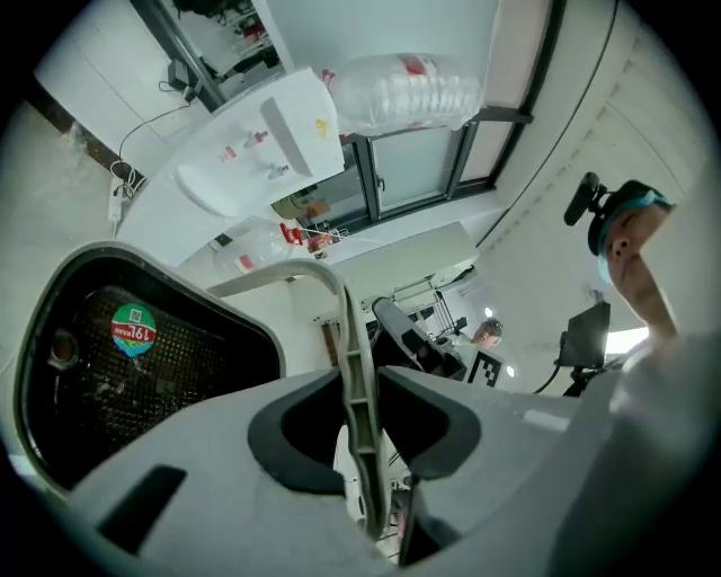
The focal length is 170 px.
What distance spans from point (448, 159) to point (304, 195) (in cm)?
132.0

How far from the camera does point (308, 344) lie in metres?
1.62

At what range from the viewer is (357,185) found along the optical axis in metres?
1.36

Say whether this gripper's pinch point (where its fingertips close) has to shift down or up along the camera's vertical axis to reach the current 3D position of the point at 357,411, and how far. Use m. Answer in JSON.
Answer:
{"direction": "down", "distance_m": 0.025}

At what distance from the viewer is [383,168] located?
1170 millimetres

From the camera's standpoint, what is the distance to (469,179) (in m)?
1.57

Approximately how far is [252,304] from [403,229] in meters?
1.47

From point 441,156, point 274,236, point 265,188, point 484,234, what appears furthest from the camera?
point 484,234

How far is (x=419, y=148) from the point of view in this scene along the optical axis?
1.06 meters

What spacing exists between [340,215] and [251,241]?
44.06 inches

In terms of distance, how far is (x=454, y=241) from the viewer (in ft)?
4.94

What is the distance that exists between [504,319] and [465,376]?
317.3cm

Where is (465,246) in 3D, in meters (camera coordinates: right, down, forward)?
(1.003, -0.368, 1.473)

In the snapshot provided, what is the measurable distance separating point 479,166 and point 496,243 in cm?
146.9

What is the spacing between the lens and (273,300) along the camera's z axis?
1315 millimetres

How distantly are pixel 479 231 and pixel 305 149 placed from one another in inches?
97.23

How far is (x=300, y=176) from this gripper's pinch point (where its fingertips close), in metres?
0.55

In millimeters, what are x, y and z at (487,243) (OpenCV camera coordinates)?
(2075, -669, 2408)

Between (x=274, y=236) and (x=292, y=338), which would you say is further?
(x=292, y=338)

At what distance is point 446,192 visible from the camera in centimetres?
153.4

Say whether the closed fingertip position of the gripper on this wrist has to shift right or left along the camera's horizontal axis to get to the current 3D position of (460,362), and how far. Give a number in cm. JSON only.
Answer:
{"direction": "right", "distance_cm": 11.1}

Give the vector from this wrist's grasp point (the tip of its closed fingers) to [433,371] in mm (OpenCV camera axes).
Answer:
(80, 54, 77)

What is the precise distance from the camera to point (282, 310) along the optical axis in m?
1.39

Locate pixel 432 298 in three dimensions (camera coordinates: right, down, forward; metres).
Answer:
(0.725, 0.141, 1.675)

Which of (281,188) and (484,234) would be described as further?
(484,234)

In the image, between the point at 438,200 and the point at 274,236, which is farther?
the point at 438,200

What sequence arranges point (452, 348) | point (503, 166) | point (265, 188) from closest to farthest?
point (452, 348) → point (265, 188) → point (503, 166)
